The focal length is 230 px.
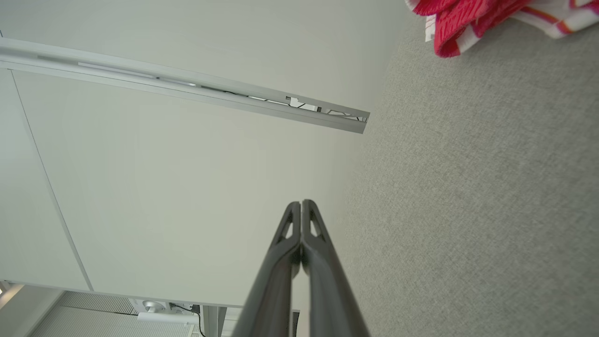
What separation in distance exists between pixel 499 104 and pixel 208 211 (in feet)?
2.67

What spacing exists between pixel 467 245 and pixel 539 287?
0.04m

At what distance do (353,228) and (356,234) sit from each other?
0.02 metres

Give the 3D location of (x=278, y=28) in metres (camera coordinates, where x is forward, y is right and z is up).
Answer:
(0.570, -0.052, 0.390)

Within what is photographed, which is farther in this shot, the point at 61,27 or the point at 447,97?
the point at 61,27

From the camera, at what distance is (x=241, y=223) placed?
2.780ft

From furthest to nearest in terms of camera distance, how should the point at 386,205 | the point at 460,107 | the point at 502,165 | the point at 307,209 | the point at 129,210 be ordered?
the point at 129,210, the point at 386,205, the point at 460,107, the point at 502,165, the point at 307,209

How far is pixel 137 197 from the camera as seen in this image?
0.75m

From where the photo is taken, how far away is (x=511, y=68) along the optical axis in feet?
0.47

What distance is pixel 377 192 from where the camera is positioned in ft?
0.94

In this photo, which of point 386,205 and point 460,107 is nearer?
point 460,107

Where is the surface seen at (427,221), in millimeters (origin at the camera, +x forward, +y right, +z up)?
(191, 108, -30)

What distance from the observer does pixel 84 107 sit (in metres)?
0.60

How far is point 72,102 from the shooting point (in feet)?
1.95

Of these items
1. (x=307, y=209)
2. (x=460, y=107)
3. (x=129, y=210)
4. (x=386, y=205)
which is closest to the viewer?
(x=307, y=209)

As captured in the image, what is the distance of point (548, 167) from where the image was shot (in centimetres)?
11.6

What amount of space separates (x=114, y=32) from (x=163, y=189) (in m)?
0.43

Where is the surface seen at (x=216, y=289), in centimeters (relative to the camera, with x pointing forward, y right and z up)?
(100.4, -36.1, -45.9)

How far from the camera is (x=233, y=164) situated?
2.410ft

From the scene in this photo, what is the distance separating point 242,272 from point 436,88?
3.148ft

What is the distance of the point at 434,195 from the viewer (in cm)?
19.0

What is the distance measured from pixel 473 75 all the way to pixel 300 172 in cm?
60.9

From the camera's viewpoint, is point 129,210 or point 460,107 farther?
point 129,210
